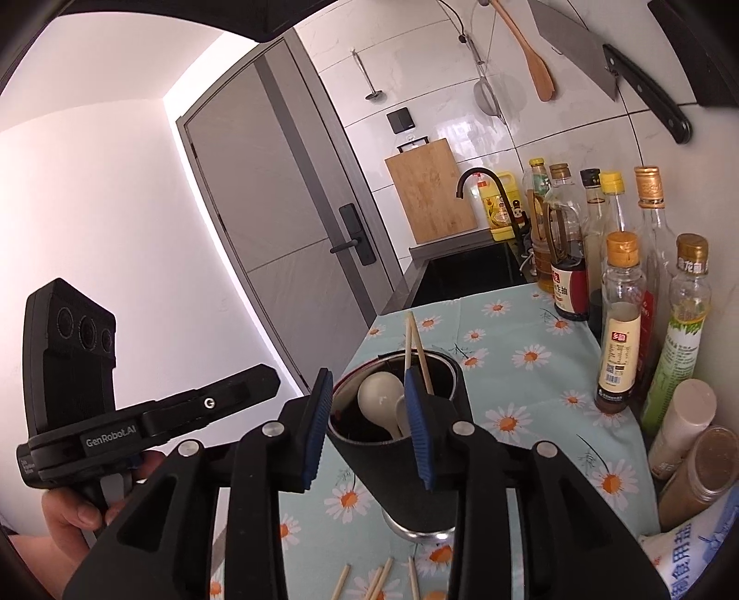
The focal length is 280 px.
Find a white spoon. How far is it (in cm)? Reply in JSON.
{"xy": [378, 394], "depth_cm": 22.5}
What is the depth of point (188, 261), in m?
1.291
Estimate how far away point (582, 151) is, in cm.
31.2
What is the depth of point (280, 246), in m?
1.353
